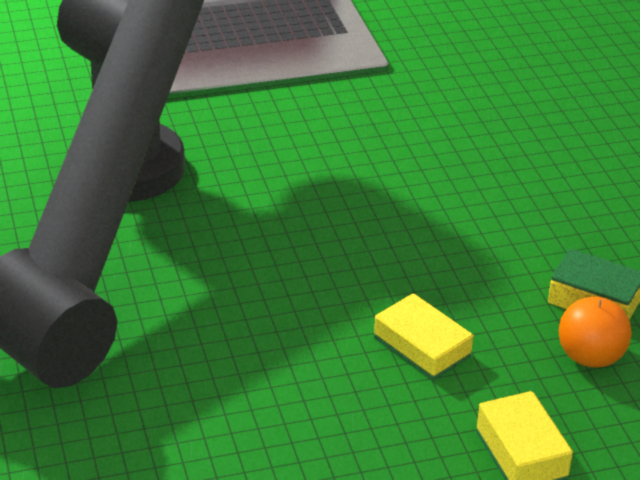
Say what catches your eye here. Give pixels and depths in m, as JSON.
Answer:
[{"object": "laptop", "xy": [274, 45], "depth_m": 2.174}]

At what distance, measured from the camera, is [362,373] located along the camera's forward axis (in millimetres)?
1682

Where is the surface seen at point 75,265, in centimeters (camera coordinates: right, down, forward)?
(-24.4, 2.5, 160.5)

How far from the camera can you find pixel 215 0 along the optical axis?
226.3 centimetres

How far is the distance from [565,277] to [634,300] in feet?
0.26

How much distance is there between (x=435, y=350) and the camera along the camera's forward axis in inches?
65.56

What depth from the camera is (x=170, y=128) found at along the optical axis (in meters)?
2.03

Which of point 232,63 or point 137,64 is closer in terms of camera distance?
point 137,64

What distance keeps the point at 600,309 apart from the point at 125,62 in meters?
0.56

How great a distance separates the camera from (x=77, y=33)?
1.81 m

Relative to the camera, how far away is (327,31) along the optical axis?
7.234 feet

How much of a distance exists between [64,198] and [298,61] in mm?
590

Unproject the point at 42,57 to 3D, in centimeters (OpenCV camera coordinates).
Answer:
(-37.2, -24.5, 215.4)

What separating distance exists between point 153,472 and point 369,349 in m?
0.28

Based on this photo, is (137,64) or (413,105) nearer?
(137,64)

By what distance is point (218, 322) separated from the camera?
5.705ft

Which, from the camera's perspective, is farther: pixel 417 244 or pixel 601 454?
pixel 417 244

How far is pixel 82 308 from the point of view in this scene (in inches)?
61.60
